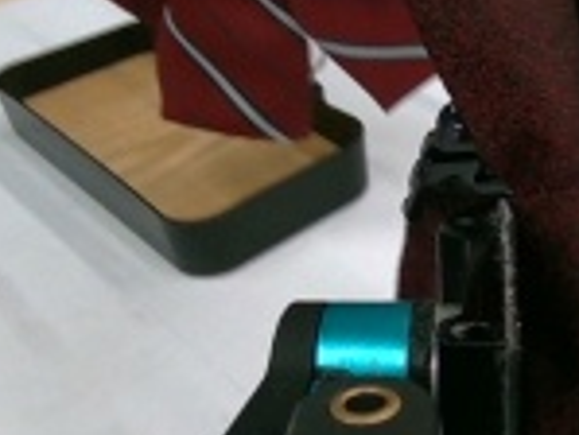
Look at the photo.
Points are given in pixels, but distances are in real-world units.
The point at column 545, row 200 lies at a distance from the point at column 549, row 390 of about 2 cm.
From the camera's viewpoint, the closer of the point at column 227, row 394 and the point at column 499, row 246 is the point at column 499, row 246.
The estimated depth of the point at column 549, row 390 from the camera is 10 cm.
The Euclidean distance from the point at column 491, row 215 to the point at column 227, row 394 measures 22 cm.
